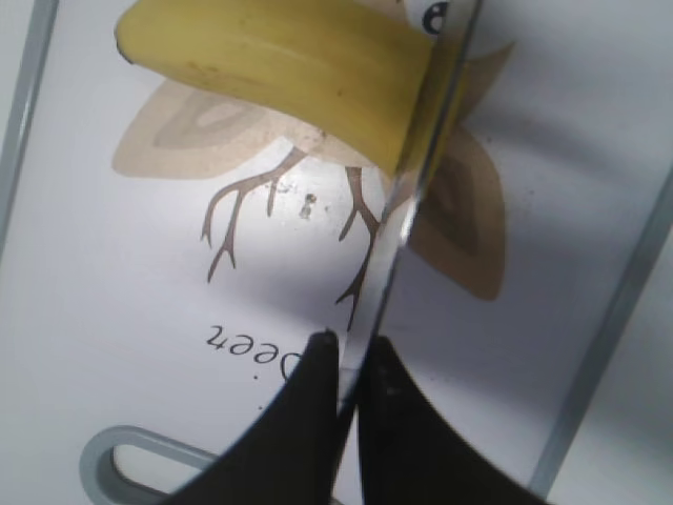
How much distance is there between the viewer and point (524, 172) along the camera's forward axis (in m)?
0.170

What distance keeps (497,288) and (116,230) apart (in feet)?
0.440

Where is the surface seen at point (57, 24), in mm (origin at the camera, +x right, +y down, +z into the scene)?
(-92, -69, 169)

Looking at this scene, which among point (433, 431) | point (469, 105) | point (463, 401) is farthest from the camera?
point (463, 401)

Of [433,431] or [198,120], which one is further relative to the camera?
[198,120]

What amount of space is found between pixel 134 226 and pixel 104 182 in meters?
0.018

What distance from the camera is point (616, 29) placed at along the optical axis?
0.162 meters

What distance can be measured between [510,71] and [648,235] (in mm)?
72

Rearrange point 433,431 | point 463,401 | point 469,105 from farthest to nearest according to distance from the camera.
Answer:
point 463,401 > point 469,105 > point 433,431

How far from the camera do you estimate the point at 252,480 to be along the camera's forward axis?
66 mm

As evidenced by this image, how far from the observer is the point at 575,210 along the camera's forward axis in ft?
0.563

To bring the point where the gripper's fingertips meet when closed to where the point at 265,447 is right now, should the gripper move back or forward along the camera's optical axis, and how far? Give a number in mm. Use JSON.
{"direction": "back", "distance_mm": 46}

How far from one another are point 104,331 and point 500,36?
16.9 centimetres

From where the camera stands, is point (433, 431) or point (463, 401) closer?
point (433, 431)

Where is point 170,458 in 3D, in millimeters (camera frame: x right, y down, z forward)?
(-65, 84, 199)

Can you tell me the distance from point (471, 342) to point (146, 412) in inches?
4.85

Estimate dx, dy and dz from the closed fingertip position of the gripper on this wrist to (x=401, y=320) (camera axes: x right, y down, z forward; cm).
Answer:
(1.9, -0.3, 6.2)

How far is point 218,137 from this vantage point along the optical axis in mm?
172

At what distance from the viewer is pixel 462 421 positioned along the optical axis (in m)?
0.188

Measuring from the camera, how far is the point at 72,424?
19.9 centimetres

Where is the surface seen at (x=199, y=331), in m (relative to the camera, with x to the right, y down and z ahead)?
(-0.051, 0.034, 0.187)

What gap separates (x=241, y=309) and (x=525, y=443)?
113 millimetres

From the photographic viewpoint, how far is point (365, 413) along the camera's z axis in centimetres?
8.4

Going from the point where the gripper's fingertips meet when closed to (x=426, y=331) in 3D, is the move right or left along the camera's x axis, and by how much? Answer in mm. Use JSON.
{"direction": "right", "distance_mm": 28}

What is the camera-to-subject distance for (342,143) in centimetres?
17.0

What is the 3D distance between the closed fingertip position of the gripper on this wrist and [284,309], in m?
0.067

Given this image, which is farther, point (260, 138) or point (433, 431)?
point (260, 138)
